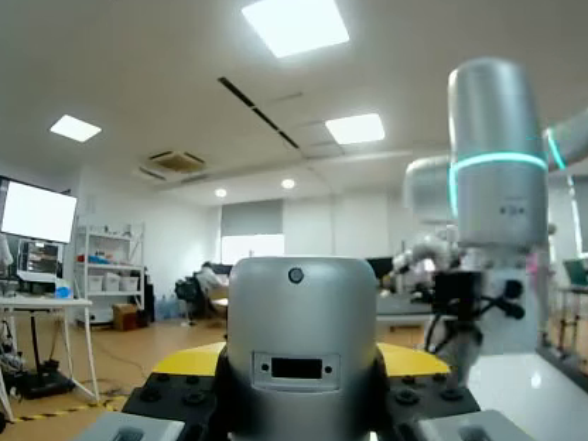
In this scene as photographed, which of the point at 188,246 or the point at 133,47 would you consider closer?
the point at 133,47

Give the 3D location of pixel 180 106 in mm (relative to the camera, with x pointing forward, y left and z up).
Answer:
(2842, 1209, 1194)

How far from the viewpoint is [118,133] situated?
3203mm

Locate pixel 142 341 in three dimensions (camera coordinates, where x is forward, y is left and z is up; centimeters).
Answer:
(328.6, 196.9, -155.3)

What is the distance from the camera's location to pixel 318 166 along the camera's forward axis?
14.481 feet

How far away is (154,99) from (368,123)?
2.361 metres

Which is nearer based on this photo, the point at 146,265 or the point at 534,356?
the point at 534,356

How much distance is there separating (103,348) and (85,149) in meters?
2.715

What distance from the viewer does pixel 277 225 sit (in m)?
5.534

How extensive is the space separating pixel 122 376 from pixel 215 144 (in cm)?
299.3

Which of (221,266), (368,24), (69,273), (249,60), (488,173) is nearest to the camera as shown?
(488,173)

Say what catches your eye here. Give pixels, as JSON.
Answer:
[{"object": "probe", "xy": [300, 307]}]

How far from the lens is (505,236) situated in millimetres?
199

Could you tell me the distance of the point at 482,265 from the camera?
0.737 feet

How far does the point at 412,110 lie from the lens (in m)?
2.961

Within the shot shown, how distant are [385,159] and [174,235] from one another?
3942 millimetres

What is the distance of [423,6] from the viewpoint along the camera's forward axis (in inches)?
60.89

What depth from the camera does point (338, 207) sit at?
17.129 feet
